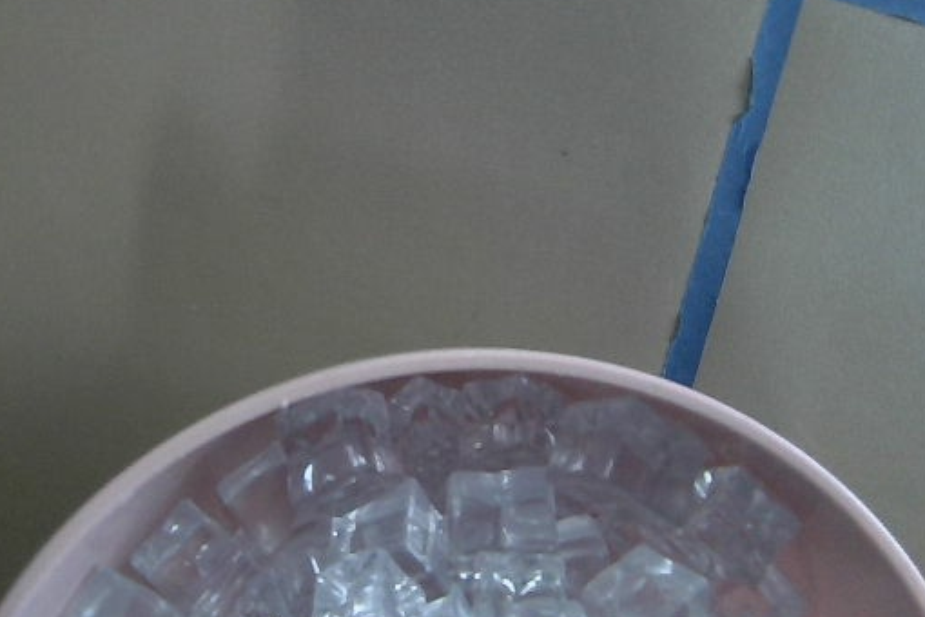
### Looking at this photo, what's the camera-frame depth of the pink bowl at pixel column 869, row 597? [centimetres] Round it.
17cm.

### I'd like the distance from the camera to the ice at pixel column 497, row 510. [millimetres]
194mm.

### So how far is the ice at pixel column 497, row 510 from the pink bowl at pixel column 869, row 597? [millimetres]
75mm.

